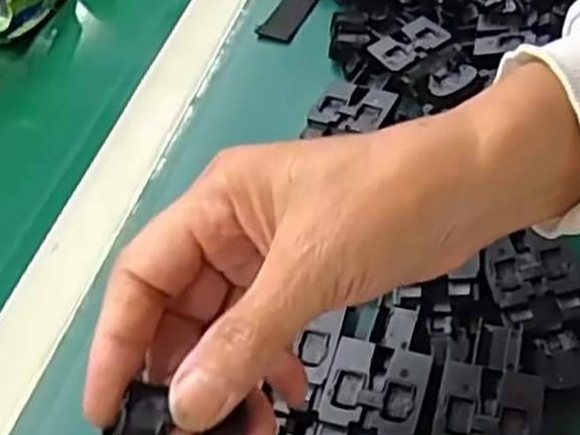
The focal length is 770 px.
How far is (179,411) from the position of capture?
24.1 centimetres

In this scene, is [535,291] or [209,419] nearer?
[209,419]

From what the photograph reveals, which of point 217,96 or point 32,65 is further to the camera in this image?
point 32,65

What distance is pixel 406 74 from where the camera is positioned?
445 mm

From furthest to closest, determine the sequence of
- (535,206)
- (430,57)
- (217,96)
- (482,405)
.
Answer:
(217,96) > (430,57) > (482,405) > (535,206)

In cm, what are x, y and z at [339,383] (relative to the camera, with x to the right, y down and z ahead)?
(2.3, 7.3, 35.1)

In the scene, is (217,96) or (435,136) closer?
(435,136)

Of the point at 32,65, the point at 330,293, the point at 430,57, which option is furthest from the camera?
the point at 32,65

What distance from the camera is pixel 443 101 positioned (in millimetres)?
422

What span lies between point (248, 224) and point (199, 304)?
4.0 cm

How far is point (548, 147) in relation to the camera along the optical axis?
9.85 inches

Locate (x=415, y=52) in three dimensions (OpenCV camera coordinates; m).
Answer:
(0.075, -0.100, 0.451)

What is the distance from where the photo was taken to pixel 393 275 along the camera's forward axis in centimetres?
23.9

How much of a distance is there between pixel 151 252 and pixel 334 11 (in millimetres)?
306

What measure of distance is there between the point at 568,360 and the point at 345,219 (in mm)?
168

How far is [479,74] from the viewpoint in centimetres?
42.2

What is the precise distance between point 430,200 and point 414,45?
0.806ft

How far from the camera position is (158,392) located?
0.253m

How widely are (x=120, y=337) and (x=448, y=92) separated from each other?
24.7 cm

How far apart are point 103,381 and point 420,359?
15.0cm

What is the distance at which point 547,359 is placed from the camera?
0.345 metres

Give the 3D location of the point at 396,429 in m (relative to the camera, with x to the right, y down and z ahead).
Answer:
(0.046, 0.089, 0.333)

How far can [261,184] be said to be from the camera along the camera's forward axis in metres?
0.246
